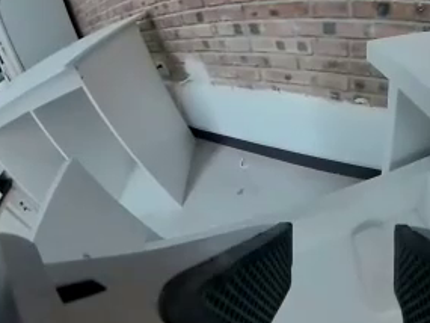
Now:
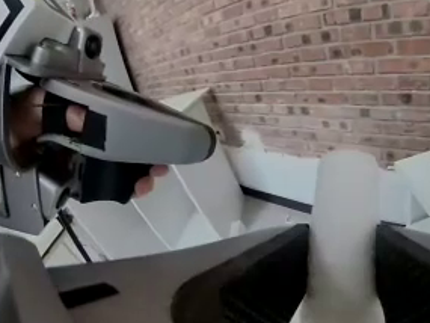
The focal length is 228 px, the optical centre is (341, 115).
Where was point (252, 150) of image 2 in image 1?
[198, 83]
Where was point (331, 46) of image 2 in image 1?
out of view
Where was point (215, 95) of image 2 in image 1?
[153, 20]
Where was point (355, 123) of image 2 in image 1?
[316, 42]
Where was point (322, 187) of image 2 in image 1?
moved
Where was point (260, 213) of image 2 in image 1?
[212, 158]
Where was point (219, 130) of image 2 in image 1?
[161, 63]
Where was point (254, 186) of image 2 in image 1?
[203, 127]
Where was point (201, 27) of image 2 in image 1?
out of view
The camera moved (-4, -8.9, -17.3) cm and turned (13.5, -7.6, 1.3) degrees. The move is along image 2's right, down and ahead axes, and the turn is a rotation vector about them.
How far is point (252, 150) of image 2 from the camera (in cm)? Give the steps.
In image 1: (198, 83)
Lens distortion: too large to triangulate
Depth by eye ≈ 128.3 cm
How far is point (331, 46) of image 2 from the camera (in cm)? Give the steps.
In image 1: out of view, so can't triangulate
Depth by eye ≈ 80.6 cm
